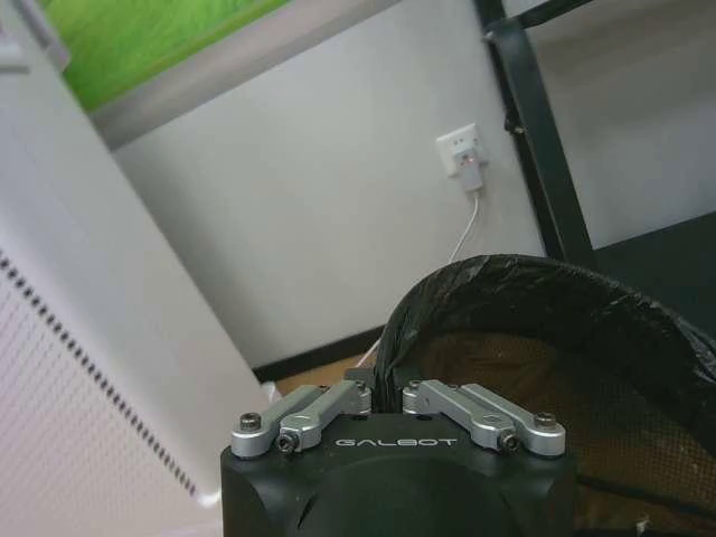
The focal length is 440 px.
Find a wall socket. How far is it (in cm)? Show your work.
Location: (463, 139)
Edges: (441, 158), (480, 143)
Size in pixels = sqrt((480 - 441)^2 + (158 - 143)^2) = 42 px
Actual size: about 8.2 cm
Distance = focal length * actual size / size in pixels = 440 * 8.2 / 42 = 85.9 cm
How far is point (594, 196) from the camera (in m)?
0.930
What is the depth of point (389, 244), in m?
1.007
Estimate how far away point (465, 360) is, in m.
0.320
